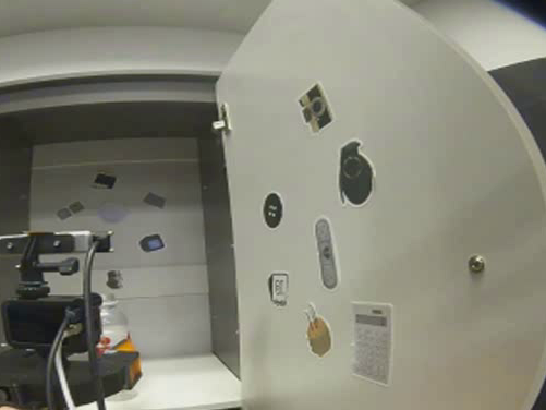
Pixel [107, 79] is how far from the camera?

Approximately 50.0cm.

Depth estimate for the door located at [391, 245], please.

Approximately 20.6cm.

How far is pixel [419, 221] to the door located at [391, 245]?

Approximately 2.8cm.

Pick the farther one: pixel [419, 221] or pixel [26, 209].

Pixel [26, 209].

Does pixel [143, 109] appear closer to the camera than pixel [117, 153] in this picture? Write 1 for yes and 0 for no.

1

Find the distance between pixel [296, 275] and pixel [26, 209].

Approximately 62.4cm.

